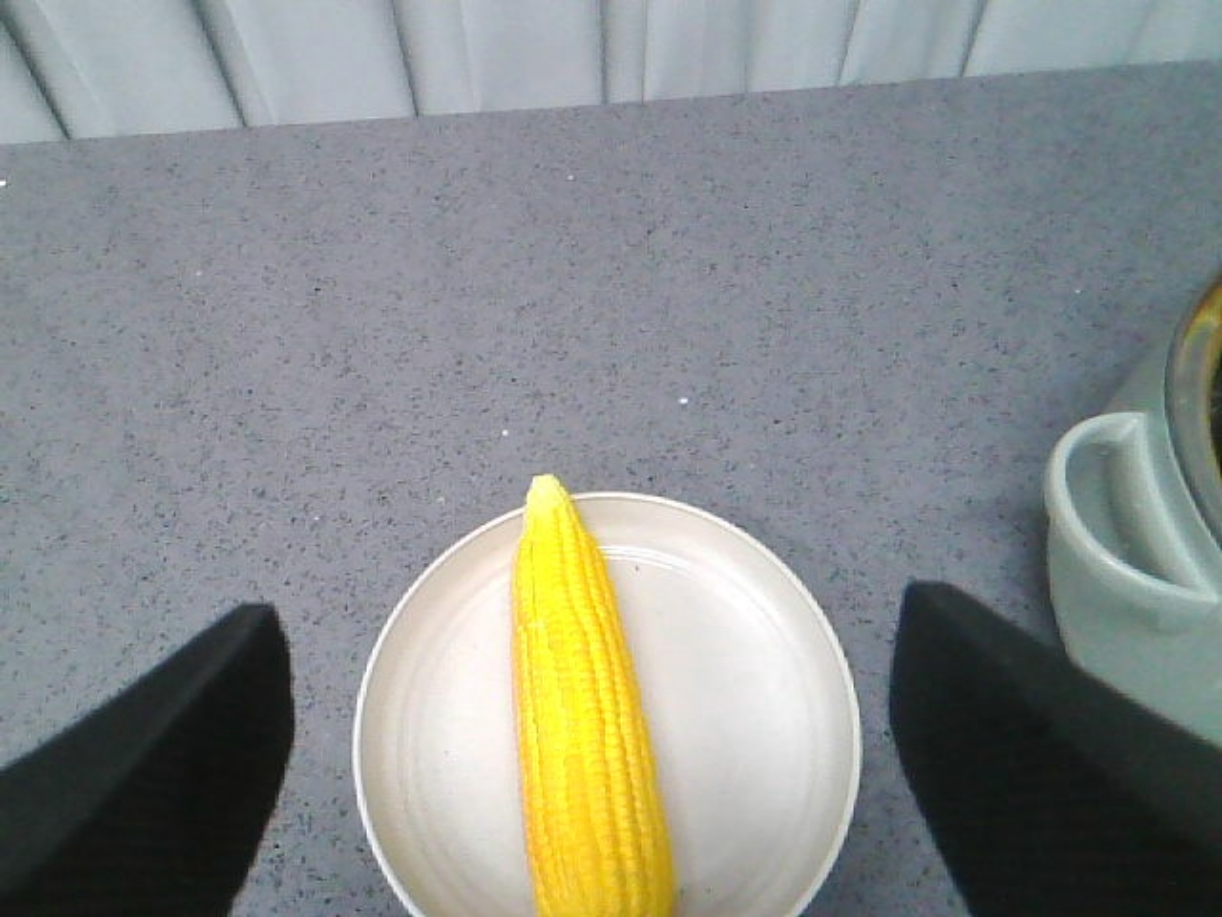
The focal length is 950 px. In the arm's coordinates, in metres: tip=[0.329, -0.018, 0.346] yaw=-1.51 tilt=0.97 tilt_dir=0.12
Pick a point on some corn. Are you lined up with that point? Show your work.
Corn: at (592, 801)
Where the gripper would land, going straight down: (626, 899)
Offset right in the picture ≈ -0.010 m
Offset up in the picture ≈ 0.030 m
Picture right, in the arm's axes = (cos(yaw), sin(yaw)) = (cos(-1.51), sin(-1.51)) = (0.061, -0.998)
Picture up, in the arm's axes = (-sin(yaw), cos(yaw)) = (0.998, 0.061)
Move = offset right × picture right + offset up × picture up = -0.010 × (0.061, -0.998) + 0.030 × (0.998, 0.061) = (0.029, 0.012) m
Goal = tip + move = (0.329, -0.018) + (0.029, 0.012) = (0.358, -0.006) m
Distance to move = √(0.029² + 0.012²) = 0.031 m
Lined up (within 0.02 m)? 0.031 ≥ 0.02, so no
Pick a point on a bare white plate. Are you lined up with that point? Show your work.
Bare white plate: at (745, 677)
Where the gripper would land, going straight down: (626, 899)
Offset right in the picture ≈ 0.050 m
Offset up in the picture ≈ 0.085 m
Picture right, in the arm's axes = (cos(yaw), sin(yaw)) = (cos(-1.51), sin(-1.51)) = (0.061, -0.998)
Picture up, in the arm's axes = (-sin(yaw), cos(yaw)) = (0.998, 0.061)
Move = offset right × picture right + offset up × picture up = 0.050 × (0.061, -0.998) + 0.085 × (0.998, 0.061) = (0.088, -0.045) m
Goal = tip + move = (0.329, -0.018) + (0.088, -0.045) = (0.417, -0.063) m
Distance to move = √(0.088² + (-0.045)²) = 0.099 m
Lined up (within 0.02 m)? 0.099 ≥ 0.02, so no
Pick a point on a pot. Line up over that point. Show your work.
Pot: at (1135, 478)
Where the gripper would land, going straight down: (626, 899)
Offset right in the picture ≈ 0.170 m
Offset up in the picture ≈ 0.115 m
Picture right, in the arm's axes = (cos(yaw), sin(yaw)) = (cos(-1.51), sin(-1.51)) = (0.061, -0.998)
Picture up, in the arm's axes = (-sin(yaw), cos(yaw)) = (0.998, 0.061)
Move = offset right × picture right + offset up × picture up = 0.170 × (0.061, -0.998) + 0.115 × (0.998, 0.061) = (0.125, -0.163) m
Goal = tip + move = (0.329, -0.018) + (0.125, -0.163) = (0.454, -0.181) m
Distance to move = √(0.125² + (-0.163)²) = 0.205 m
Lined up to begin with (within 0.02 m)? 0.205 ≥ 0.02, so no
